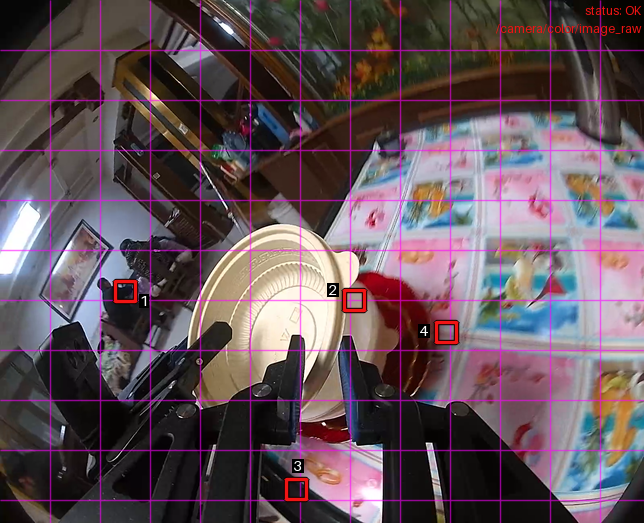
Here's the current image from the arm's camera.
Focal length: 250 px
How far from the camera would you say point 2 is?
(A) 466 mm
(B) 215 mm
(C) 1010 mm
B
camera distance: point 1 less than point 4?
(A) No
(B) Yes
A
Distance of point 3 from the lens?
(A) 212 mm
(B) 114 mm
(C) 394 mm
A
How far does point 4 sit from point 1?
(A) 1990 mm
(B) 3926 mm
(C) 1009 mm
B
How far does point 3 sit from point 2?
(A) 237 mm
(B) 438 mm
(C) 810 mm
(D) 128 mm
A
